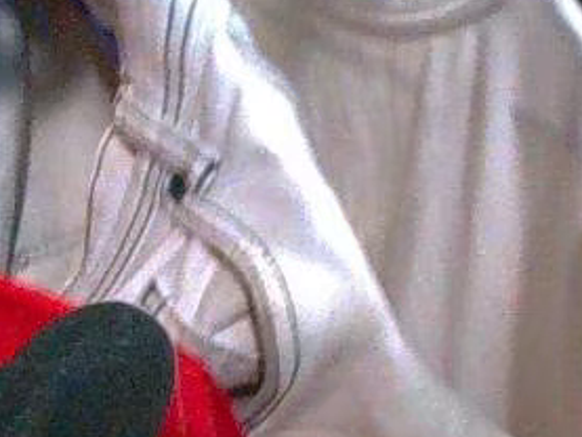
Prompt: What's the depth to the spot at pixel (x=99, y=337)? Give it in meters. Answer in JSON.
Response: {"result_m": 0.091}

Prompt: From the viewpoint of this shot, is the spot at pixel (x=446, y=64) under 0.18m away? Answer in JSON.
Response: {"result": false}

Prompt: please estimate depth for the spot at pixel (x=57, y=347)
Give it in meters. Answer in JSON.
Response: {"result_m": 0.085}

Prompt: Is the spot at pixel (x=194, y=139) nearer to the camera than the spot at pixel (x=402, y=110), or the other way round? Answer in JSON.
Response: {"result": "spot at pixel (x=194, y=139)"}

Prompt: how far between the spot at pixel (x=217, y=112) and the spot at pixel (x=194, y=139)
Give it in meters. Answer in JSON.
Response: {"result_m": 0.011}

